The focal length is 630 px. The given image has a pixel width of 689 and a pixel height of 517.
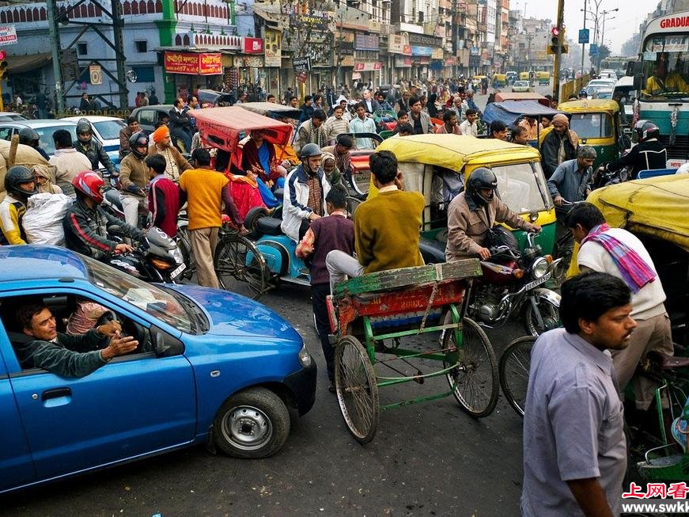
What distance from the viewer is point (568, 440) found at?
7.31 ft

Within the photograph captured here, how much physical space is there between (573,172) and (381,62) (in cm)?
6060

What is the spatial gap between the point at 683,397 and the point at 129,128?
35.5ft

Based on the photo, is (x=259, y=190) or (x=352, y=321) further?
(x=259, y=190)

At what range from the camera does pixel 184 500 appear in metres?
4.06

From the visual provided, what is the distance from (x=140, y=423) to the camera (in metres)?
4.00

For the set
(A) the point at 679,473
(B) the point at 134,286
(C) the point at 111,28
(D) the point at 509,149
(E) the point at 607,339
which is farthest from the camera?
(C) the point at 111,28

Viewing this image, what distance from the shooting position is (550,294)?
5.82m

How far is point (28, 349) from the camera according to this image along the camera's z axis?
380 cm

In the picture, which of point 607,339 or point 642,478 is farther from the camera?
point 642,478

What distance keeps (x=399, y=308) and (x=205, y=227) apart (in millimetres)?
3455

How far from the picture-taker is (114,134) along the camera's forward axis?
46.8 feet

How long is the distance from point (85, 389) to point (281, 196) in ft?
20.0

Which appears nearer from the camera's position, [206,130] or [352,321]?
[352,321]

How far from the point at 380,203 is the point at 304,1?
134 feet

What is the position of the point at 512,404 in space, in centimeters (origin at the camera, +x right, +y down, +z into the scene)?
(133, 116, 505)

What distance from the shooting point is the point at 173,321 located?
4.33m

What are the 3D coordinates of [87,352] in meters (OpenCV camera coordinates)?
(-1.60, 0.59, 3.91)

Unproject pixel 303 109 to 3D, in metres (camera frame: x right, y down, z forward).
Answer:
(-1.16, -4.17, 17.79)

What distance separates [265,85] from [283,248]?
3434cm

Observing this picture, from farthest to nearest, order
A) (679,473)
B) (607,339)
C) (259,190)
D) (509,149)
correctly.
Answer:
1. (259,190)
2. (509,149)
3. (679,473)
4. (607,339)

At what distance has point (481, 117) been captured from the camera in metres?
18.2

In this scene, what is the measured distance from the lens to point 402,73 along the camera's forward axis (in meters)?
73.9
